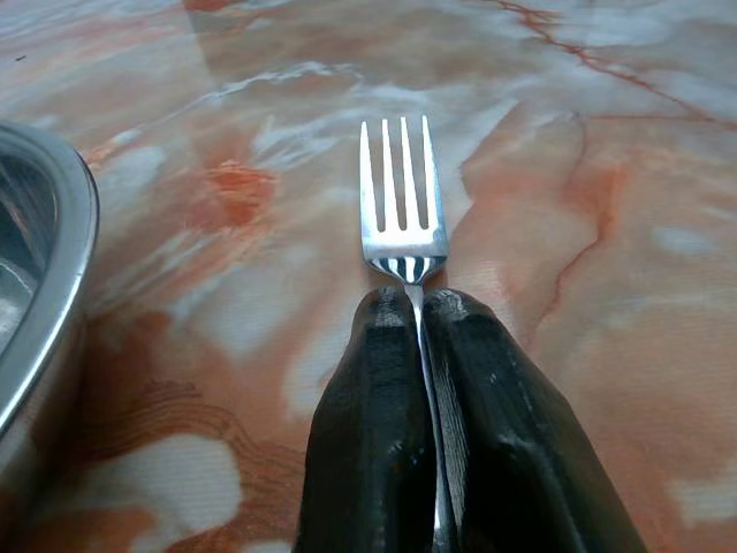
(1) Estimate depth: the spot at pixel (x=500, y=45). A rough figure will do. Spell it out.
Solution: Twenty-three centimetres.
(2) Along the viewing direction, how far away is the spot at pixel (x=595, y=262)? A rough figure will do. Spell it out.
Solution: Twelve centimetres.
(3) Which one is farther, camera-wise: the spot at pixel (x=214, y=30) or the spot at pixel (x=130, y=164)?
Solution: The spot at pixel (x=214, y=30).
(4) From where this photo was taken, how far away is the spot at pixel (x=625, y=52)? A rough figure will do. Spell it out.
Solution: Twenty-one centimetres.
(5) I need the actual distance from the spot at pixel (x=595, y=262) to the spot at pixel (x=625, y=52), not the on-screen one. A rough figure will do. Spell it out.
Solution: Fifteen centimetres.
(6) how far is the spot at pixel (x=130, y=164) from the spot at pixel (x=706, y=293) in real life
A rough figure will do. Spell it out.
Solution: Twenty centimetres.
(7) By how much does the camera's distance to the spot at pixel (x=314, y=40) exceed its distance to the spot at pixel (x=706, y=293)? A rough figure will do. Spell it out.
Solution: Sixteen centimetres.
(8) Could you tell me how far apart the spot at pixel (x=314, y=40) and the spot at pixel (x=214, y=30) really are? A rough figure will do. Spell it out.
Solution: Nine centimetres.
